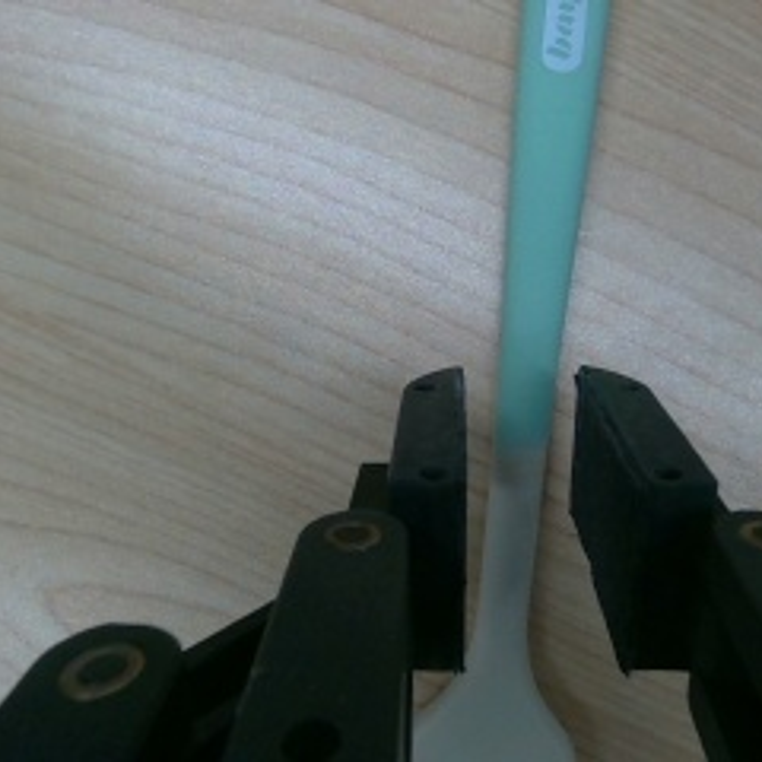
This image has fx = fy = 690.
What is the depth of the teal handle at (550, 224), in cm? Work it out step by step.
Actual size ≈ 1.2 cm
Edge pixels: (508, 219), (575, 227)
Apparent size = √((575 - 508)² + (227 - 219)²) = 67 px
Depth = focal length · actual size / apparent size = 690 · 1.2 / 67 = 12.4 cm
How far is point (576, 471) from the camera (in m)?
0.102
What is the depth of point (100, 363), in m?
0.126
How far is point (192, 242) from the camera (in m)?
0.126
